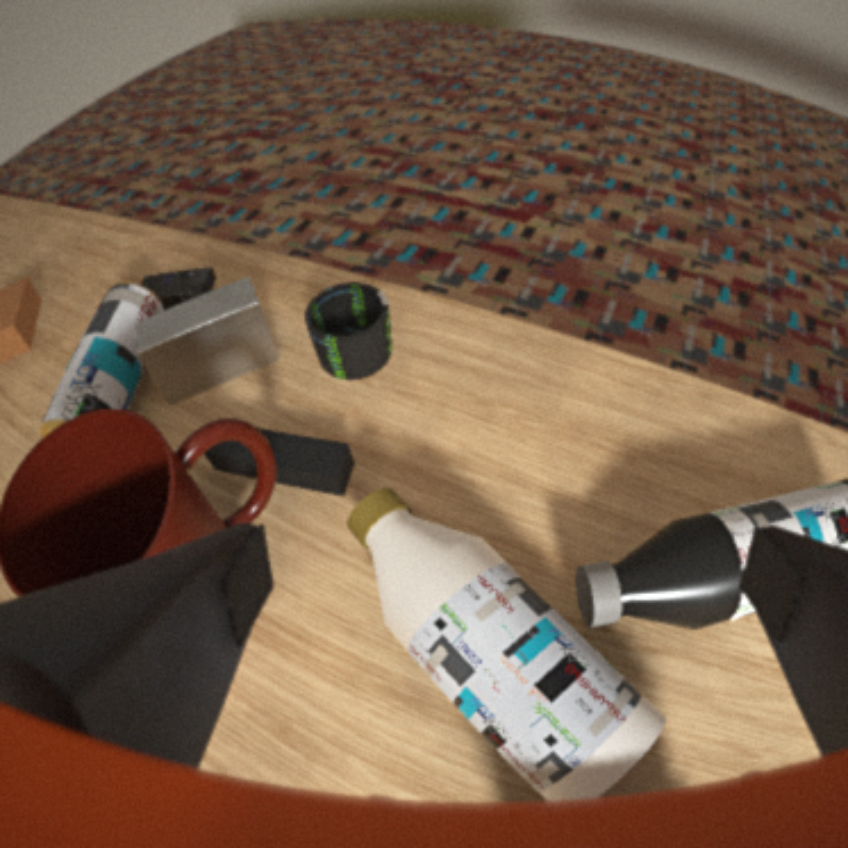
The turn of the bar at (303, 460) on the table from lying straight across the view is 12 degrees.
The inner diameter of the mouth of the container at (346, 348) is 0.048 m.
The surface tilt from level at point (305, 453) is 0 degrees.
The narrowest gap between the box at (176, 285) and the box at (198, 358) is 0.061 m.
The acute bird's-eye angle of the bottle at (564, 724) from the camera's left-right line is 51 degrees.
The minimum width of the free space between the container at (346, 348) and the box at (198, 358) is 0.027 m.
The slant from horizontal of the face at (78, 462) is 88 degrees.
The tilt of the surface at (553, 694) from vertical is 87 degrees.
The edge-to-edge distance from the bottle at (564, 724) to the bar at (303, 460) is 0.032 m.
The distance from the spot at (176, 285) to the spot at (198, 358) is 0.118 m.
